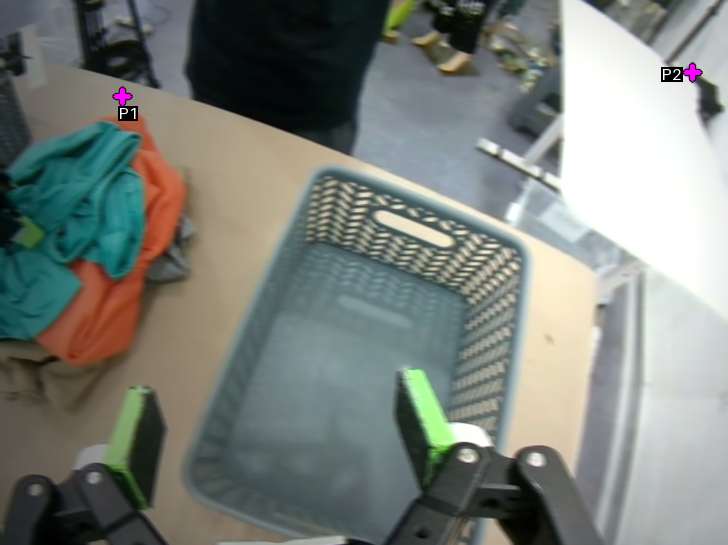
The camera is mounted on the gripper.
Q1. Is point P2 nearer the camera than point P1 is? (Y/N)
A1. N

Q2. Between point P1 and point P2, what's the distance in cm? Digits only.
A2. 228.4

